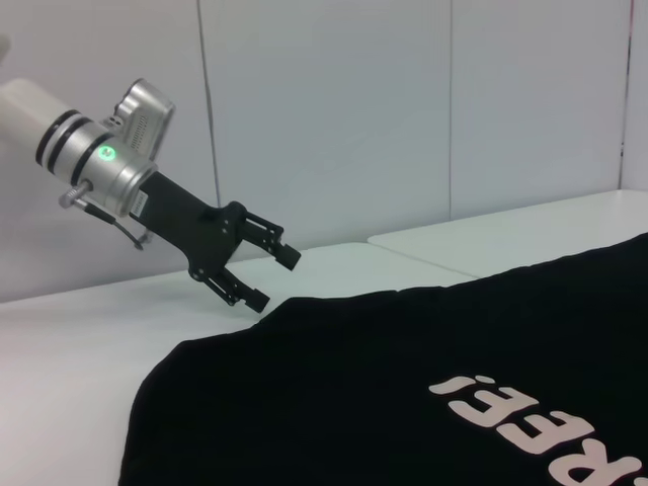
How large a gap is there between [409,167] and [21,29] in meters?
0.554

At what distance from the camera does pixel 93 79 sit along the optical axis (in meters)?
0.715

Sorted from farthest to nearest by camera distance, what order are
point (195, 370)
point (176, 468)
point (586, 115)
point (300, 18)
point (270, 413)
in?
1. point (586, 115)
2. point (300, 18)
3. point (195, 370)
4. point (270, 413)
5. point (176, 468)

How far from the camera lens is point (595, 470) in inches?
13.29

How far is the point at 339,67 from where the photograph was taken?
33.82 inches

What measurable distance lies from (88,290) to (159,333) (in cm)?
19.7

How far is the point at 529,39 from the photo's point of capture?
1.013m

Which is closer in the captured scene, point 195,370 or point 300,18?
point 195,370

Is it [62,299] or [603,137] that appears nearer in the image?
[62,299]

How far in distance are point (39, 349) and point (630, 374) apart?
495mm

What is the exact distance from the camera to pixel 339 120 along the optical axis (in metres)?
0.880

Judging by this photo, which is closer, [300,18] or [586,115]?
[300,18]

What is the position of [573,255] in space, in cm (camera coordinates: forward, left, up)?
(77.3, -30.4, -1.4)

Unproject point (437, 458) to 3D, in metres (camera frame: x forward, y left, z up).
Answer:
(0.356, -0.062, -0.123)

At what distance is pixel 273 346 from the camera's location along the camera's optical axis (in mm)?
512

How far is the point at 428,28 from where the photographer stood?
2.998 feet

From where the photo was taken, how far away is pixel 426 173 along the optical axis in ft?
3.216

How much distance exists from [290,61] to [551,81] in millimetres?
494

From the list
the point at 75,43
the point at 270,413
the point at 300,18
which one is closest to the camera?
the point at 270,413

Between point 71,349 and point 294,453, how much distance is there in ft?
0.947

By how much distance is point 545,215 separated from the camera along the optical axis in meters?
1.035

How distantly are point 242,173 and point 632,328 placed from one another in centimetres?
50.8

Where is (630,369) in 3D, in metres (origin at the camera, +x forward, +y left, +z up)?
(0.458, -0.221, -0.092)
